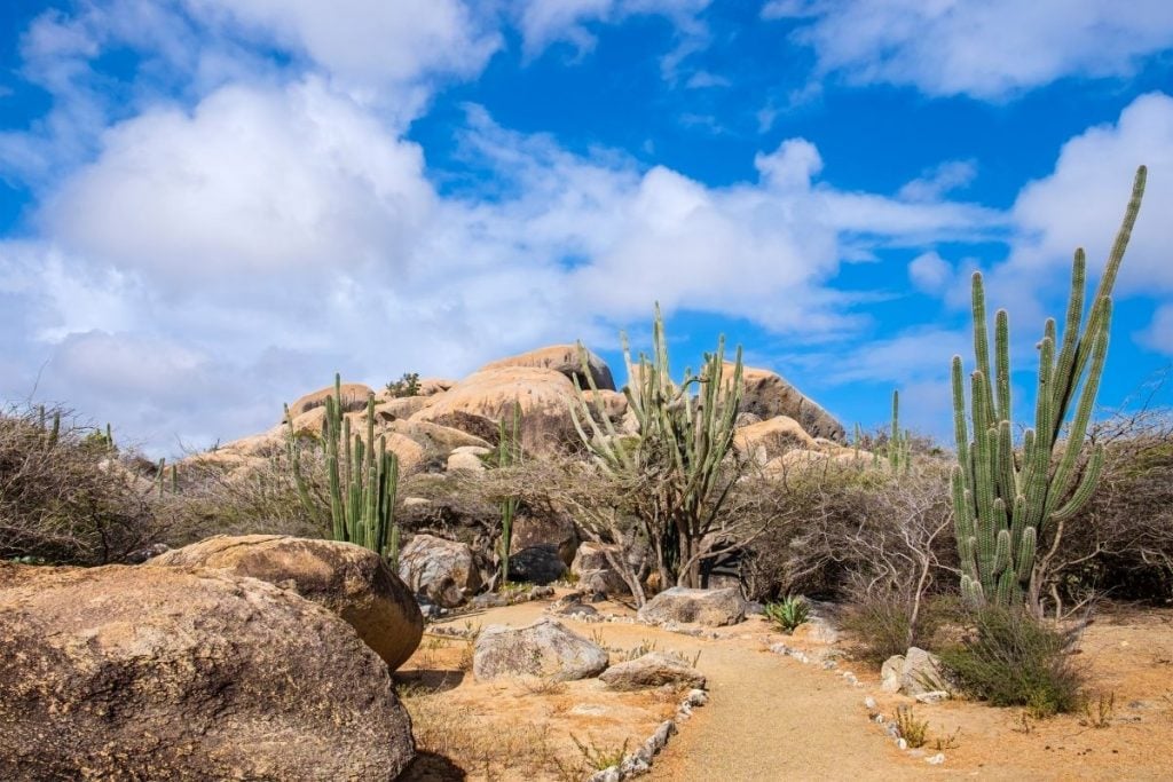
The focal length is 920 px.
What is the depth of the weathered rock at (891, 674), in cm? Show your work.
Opposite edges: (894, 655), (891, 693)
Real span ≈ 33.5 cm
Span in pixels = √((894 - 891)² + (693 - 655)²) = 38 px
Depth = focal length × real span / span in pixels = 920 × 33.5 / 38 = 811.1 cm
